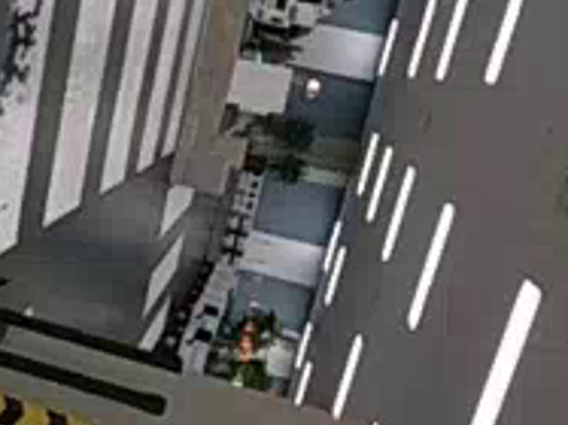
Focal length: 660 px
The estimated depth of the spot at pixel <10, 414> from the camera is 2.4 m.
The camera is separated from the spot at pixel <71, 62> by 3.0 m.
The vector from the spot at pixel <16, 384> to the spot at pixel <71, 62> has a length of 1.5 m.
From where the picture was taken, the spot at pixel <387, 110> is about 12.5 m away.
